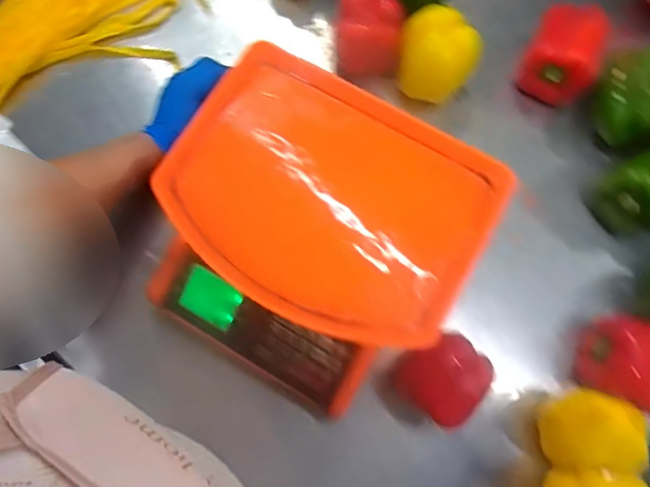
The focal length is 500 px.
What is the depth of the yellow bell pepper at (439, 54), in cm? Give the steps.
Endpoints: (439, 4), (439, 104)
True size ≈ 11.7 cm
Size in pixels = 104 - 4 = 100 px
Distance = focal length * true size / size in pixels = 500 * 11.7 / 100 = 58.5 cm
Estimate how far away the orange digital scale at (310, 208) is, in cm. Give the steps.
Endpoints: (162, 158), (450, 311)
True size ≈ 32.1 cm
Size in pixels = sqrt((450 - 162)^2 + (311 - 158)^2) = 326 px
Distance = focal length * true size / size in pixels = 500 * 32.1 / 326 = 49.2 cm
